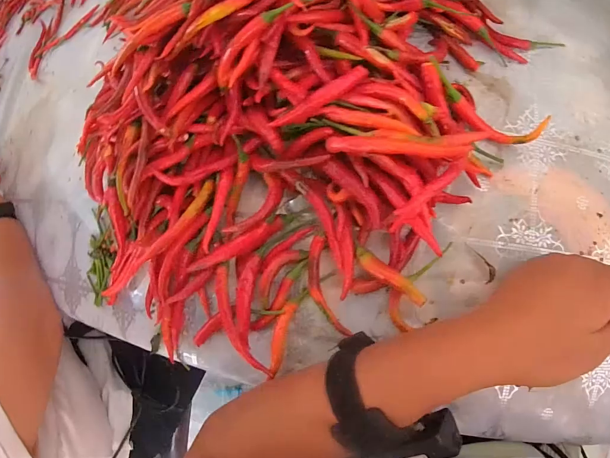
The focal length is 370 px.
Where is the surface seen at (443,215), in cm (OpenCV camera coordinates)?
(9.7, -1.1, 24.5)

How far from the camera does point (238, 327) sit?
0.259 m

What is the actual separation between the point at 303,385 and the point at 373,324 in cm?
7.0

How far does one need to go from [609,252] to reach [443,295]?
0.146m

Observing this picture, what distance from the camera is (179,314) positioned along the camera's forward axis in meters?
0.283

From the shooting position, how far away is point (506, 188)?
23.8 centimetres

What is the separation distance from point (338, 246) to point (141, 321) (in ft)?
0.643

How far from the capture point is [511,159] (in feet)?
0.777

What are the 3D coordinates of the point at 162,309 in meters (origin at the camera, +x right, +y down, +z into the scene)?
(-0.122, 0.064, 0.287)

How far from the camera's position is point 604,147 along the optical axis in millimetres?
218

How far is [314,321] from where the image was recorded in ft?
0.864

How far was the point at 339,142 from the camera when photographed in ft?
0.708

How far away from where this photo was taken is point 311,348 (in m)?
0.265

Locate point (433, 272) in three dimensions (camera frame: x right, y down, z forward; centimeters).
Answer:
(8.9, 3.0, 24.2)

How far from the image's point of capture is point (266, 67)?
221mm
